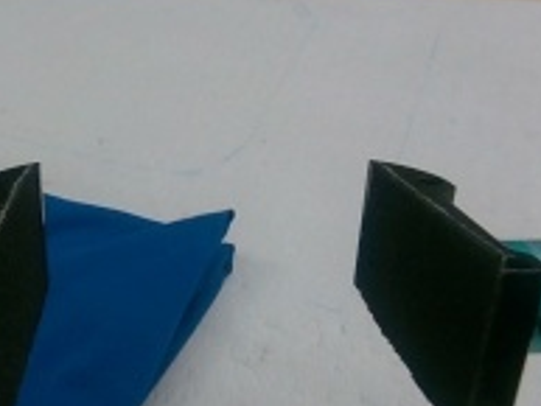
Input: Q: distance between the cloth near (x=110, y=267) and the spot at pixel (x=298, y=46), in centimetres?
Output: 19.4 centimetres
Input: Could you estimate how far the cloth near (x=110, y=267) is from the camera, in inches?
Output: 9.5 inches
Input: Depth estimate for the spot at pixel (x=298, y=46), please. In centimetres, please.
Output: 37.3 centimetres
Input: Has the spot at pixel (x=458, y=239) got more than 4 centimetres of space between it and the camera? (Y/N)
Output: Y
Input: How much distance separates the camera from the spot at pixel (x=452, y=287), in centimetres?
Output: 8.5 centimetres
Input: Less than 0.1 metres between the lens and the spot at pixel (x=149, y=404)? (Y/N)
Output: N
